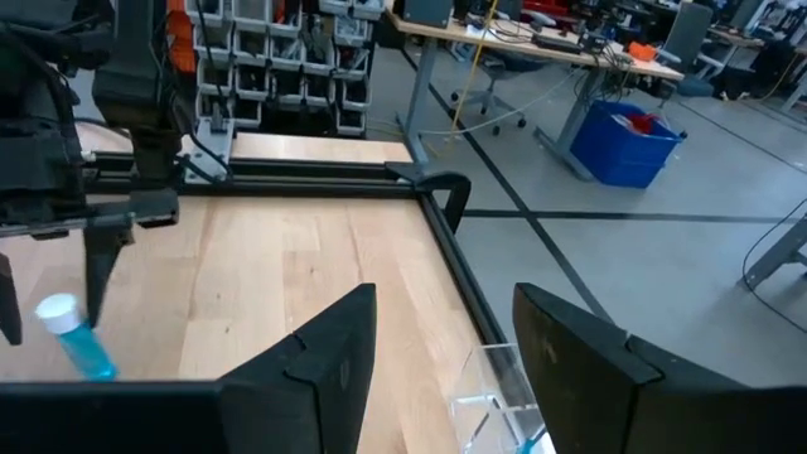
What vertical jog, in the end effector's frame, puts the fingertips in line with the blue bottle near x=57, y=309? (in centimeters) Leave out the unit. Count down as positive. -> 9.8
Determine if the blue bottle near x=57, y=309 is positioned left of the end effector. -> yes
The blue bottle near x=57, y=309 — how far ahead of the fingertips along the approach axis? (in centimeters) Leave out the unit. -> 15.1
